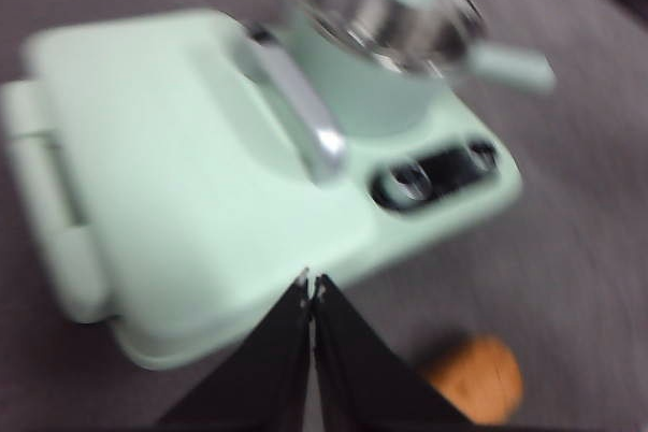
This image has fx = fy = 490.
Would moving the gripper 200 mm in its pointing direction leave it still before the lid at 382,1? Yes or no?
yes
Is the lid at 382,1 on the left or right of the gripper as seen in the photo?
right
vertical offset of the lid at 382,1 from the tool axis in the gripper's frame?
up 64 mm
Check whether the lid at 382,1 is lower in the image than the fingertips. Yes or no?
no
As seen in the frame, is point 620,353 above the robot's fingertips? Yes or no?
no
